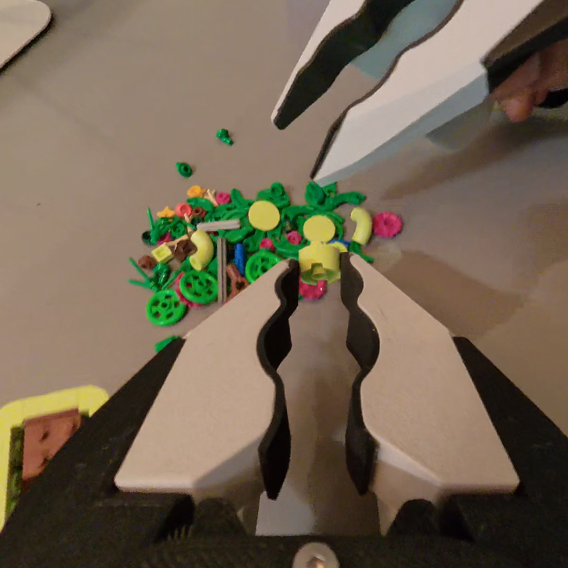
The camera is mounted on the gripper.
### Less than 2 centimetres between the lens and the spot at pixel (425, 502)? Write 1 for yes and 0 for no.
0

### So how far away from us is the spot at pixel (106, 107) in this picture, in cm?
Depth: 27.6 centimetres.

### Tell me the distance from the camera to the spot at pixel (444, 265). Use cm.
Depth: 18.5 centimetres.

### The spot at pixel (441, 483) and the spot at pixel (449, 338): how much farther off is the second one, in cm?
3.1 centimetres, approximately.

